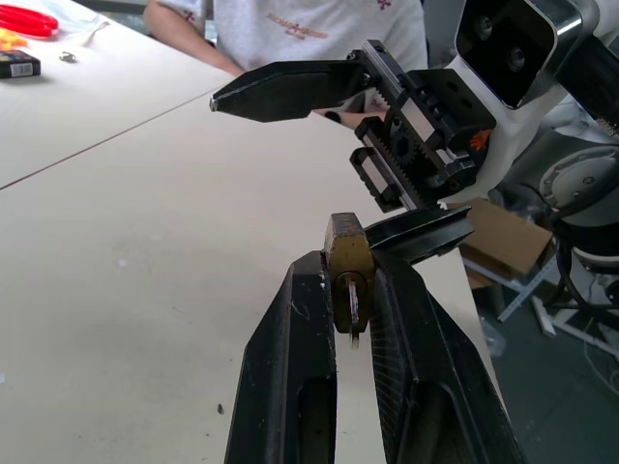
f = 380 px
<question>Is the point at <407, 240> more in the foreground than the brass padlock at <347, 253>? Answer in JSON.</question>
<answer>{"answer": false}</answer>
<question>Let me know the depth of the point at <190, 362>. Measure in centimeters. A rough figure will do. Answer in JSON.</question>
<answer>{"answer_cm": 20}</answer>
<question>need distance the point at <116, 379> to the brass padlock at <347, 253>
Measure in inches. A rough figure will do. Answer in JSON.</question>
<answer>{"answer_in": 6}</answer>
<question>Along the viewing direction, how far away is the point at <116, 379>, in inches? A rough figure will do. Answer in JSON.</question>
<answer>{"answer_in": 7}</answer>
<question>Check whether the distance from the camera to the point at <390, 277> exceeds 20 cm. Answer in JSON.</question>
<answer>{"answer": false}</answer>
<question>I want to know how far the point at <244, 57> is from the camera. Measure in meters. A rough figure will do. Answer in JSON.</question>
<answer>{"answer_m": 0.74}</answer>
